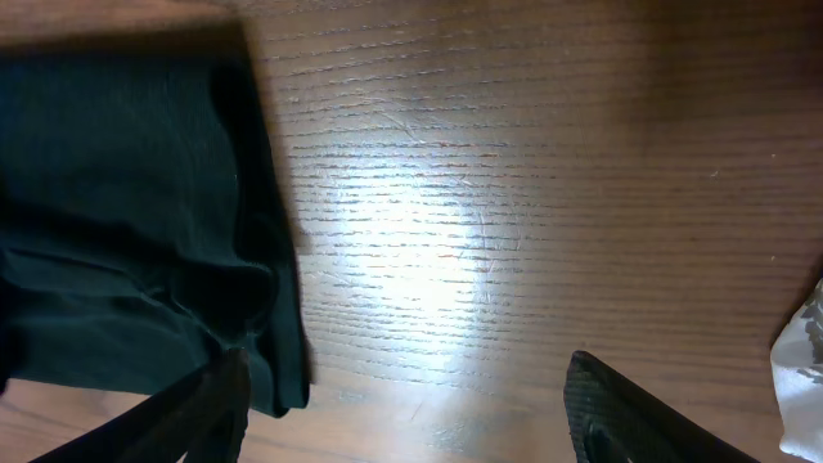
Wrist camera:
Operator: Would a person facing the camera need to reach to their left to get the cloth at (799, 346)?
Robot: yes
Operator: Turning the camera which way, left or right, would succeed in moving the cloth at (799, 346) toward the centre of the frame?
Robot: right
